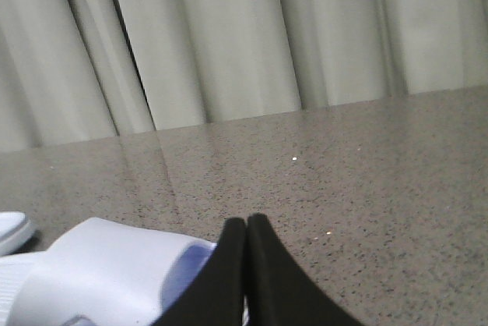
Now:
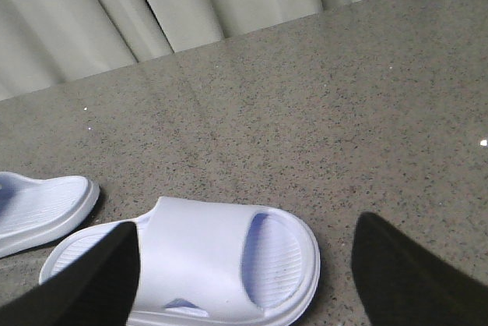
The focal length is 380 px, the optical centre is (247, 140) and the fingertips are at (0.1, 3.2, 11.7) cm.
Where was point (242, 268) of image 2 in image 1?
[164, 288]
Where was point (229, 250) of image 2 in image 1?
[153, 269]
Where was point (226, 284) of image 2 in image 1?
[140, 301]
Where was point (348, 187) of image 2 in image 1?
[304, 239]
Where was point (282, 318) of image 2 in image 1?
out of view
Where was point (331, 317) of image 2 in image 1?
out of view
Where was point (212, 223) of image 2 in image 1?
[142, 243]
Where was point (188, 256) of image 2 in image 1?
[104, 270]
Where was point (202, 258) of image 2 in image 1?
[120, 273]
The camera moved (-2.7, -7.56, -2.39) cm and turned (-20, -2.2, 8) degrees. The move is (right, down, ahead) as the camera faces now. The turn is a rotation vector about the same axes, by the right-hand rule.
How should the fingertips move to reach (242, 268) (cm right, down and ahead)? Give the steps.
In image 1: (164, 288)
Lens distortion: small
Corrected for the turn = (164, 288) rotated by (20, 2.2, -8) degrees = (195, 157)
Parallax in y = 157 − 268 = -111 px
Pixels from centre = 157 − 140 = 17 px
Depth = (focal length × move down − pixels from centre × move ahead) / parallax = (380 × (-7.56) − 17 × (-2.39)) / (-111) = (-2872.8 − (-40.63)) / (-111) = -2832.17 / (-111) = 25.5 cm
Right of the camera = (x − centre x) × depth / focal length = (242 − 247) × 25.5 / 380 = -0.3 cm
Down from the camera = (y − centre y) × depth / focal length = (268 − 140) × 25.5 / 380 = 8.6 cm
From the fingertips = (right, down, depth) − fingertips = (-0.3, 8.6, 25.5) − (0.1, 3.2, 11.7) = (-0.4, 5.4, 13.8) cm
Would closing now pinch that exact spot? no
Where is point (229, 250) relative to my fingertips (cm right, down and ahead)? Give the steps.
In image 1: (153, 269)
Lens distortion: small
Corrected for the turn = (153, 269) rotated by (20, 2.2, -8) degrees = (182, 142)
Parallax in y = 142 − 250 = -108 px
Pixels from centre = 142 − 140 = 2 px
Depth = (focal length × move down − pixels from centre × move ahead) / parallax = (380 × (-7.56) − 2 × (-2.39)) / (-108) = (-2872.8 − (-4.78)) / (-108) = -2868.02 / (-108) = 26.6 cm
Right of the camera = (x − centre x) × depth / focal length = (229 − 247) × 26.6 / 380 = -1.3 cm
Down from the camera = (y − centre y) × depth / focal length = (250 − 140) × 26.6 / 380 = 7.7 cm
From the fingertips = (right, down, depth) − fingertips = (-1.3, 7.7, 26.6) − (0.1, 3.2, 11.7) = (-1.4, 4.5, 14.9) cm
Would closing now pinch that exact spot? no
